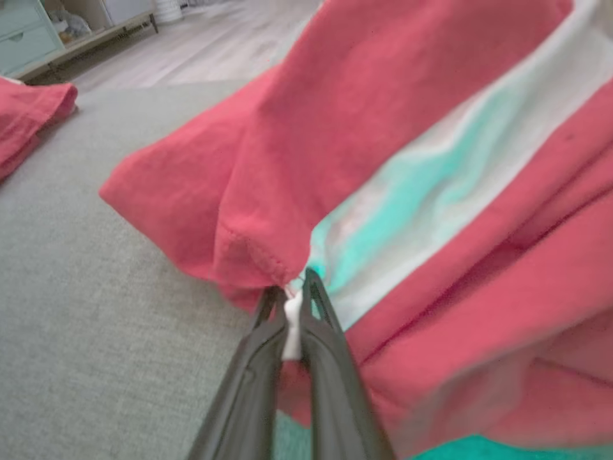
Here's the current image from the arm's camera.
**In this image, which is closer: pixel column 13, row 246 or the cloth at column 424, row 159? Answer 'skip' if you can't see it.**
The cloth at column 424, row 159

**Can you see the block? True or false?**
False

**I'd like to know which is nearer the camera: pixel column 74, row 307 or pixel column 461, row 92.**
Pixel column 461, row 92

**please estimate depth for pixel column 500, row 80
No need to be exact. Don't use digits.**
Ninety-nine millimetres

